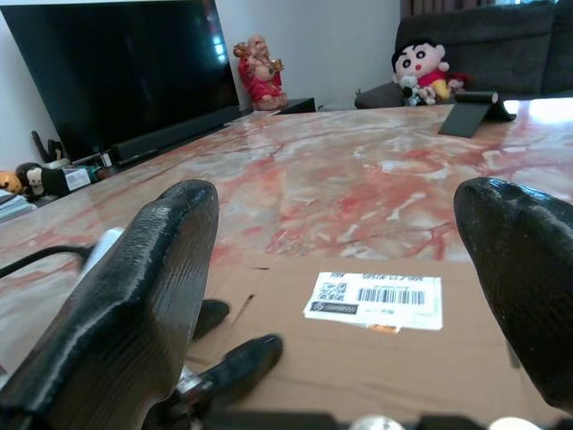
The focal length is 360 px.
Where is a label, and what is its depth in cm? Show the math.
Pixel: (376, 296)
Endpoints: (309, 298), (443, 303)
Size in pixels = sqrt((443 - 309)^2 + (303 - 298)^2) = 134 px
Physical size: about 10.0 cm
Depth = focal length * physical size / size in pixels = 360 * 10.0 / 134 = 26.9 cm
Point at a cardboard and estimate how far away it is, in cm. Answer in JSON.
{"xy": [376, 366], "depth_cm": 22.2}
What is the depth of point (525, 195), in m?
0.077
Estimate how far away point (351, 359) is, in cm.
23.0
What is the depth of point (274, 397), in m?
0.215
